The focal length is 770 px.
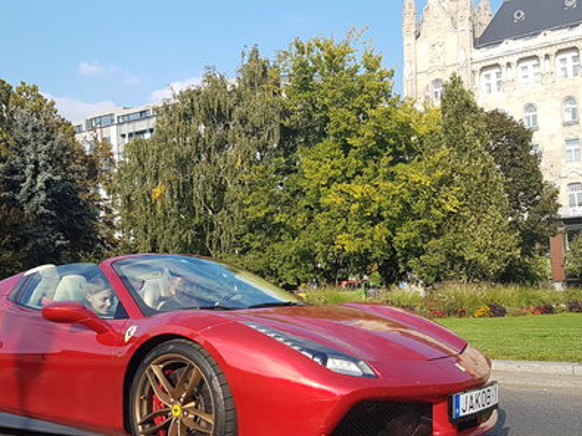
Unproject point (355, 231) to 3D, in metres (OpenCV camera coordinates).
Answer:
(2.97, 0.64, 35.40)

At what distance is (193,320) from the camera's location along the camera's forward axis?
4.52m

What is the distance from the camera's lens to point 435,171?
36.3 metres

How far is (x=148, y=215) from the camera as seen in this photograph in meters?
40.1

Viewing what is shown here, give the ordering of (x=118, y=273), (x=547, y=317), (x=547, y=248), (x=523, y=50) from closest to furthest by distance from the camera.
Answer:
(x=118, y=273), (x=547, y=317), (x=547, y=248), (x=523, y=50)

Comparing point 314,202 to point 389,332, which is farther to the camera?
point 314,202

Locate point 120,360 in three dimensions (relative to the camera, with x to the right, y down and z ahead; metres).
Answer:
(-1.03, 0.86, 4.68)

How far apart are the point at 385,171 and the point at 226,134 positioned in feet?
31.2

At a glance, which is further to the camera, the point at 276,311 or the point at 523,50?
the point at 523,50

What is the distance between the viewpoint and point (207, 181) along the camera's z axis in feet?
131

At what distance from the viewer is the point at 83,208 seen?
138 ft

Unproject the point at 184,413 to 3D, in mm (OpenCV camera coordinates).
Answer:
(-595, 1096, 4347)

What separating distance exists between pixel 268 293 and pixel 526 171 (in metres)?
55.3

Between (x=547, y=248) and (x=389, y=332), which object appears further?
(x=547, y=248)

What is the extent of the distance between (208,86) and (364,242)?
1300 cm

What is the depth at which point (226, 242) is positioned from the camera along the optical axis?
39920 millimetres

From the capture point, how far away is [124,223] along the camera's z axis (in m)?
41.7

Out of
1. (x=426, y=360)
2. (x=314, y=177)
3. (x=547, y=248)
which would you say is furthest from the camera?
(x=547, y=248)

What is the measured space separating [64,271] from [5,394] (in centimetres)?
94

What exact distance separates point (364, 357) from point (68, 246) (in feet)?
129

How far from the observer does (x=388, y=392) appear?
398 centimetres

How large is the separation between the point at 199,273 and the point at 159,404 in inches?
49.1

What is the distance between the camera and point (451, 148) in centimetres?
4016
